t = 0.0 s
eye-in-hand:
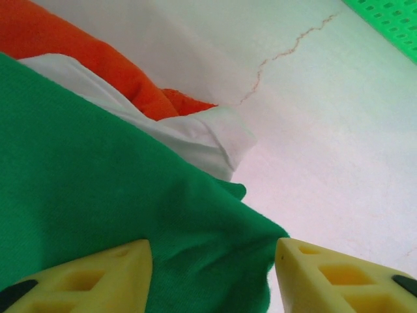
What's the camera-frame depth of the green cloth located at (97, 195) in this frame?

80 millimetres

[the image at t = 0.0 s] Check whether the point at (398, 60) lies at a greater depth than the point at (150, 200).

yep

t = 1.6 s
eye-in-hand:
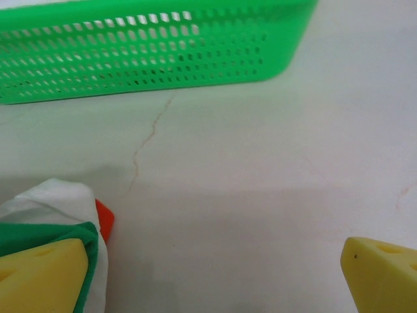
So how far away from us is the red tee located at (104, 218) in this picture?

160 millimetres

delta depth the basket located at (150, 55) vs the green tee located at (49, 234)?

88 millimetres

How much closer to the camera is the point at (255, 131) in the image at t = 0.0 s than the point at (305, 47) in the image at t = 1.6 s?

84 millimetres

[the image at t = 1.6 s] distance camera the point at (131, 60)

193 millimetres

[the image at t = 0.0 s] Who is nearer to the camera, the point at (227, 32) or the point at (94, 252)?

the point at (94, 252)

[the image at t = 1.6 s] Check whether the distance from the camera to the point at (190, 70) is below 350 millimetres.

yep

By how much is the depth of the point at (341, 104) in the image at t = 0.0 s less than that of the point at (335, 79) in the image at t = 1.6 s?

45 millimetres

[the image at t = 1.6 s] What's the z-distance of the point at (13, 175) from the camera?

203 millimetres

